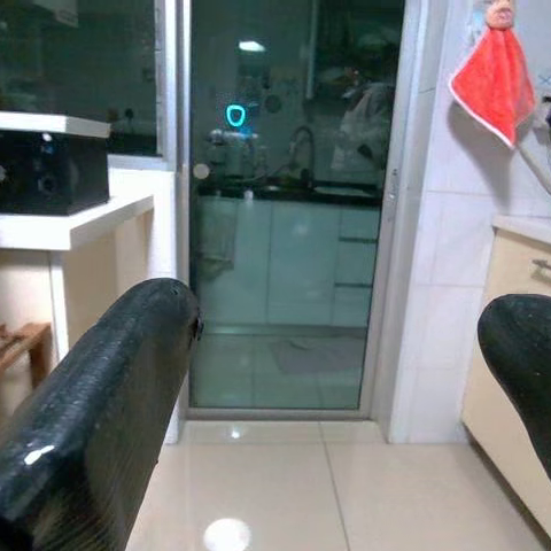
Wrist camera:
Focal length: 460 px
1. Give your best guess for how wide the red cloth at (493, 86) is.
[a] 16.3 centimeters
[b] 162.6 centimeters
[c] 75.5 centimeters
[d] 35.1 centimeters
[a] 16.3 centimeters
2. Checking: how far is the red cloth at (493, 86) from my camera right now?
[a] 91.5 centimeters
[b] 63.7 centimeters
[a] 91.5 centimeters
